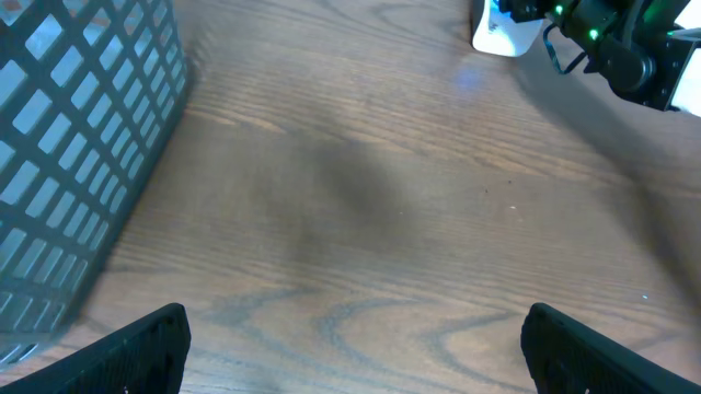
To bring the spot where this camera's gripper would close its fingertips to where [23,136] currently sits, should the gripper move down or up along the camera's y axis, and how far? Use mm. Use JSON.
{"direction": "up", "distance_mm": 69}

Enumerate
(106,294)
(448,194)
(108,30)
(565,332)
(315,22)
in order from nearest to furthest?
(565,332) < (108,30) < (106,294) < (448,194) < (315,22)

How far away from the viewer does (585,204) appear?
0.459 m

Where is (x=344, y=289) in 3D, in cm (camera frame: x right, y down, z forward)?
(-1.0, 9.6, 37.2)

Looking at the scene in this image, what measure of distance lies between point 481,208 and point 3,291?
43.3 cm

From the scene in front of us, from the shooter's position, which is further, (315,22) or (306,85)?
(315,22)

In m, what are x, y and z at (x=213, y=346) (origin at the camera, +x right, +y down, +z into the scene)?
(-0.132, 0.140, 0.332)

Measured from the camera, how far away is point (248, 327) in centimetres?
34.3

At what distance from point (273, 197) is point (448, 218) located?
20.5 cm

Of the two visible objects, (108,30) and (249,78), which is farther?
(249,78)

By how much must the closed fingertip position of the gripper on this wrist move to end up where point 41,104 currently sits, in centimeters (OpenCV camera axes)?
(-18.3, -8.8, 11.1)

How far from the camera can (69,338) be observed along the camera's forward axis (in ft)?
1.043

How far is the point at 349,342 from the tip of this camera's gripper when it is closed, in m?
0.279

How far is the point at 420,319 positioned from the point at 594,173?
0.323 metres

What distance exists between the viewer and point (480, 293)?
1.283 ft

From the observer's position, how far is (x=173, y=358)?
0.304ft

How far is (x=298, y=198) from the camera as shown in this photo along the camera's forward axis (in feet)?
1.326

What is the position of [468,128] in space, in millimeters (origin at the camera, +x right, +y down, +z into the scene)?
(154, -93, 479)

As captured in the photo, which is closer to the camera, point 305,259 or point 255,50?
point 305,259

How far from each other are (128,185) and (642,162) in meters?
0.649

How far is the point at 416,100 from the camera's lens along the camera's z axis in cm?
48.6

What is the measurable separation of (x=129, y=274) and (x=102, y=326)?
1.99 inches

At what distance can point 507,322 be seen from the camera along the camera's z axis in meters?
0.384

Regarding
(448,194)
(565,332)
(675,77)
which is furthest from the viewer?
(448,194)

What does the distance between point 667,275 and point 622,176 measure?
0.446 feet

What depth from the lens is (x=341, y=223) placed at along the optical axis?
1.311 ft

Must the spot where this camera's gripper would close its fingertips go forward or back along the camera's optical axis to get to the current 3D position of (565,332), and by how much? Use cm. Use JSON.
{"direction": "back", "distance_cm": 1.8}
